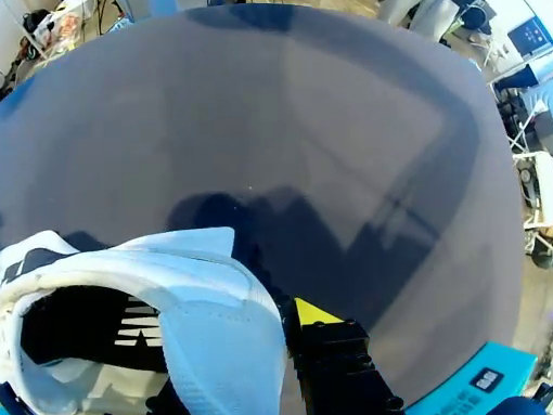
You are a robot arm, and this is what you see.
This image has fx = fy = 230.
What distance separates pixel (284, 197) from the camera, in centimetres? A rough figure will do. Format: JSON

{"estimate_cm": 21}

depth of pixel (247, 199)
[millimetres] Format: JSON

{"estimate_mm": 203}

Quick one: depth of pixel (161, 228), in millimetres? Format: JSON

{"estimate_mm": 187}

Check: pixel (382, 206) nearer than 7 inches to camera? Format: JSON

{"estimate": false}

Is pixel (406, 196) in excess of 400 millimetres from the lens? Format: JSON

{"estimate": false}

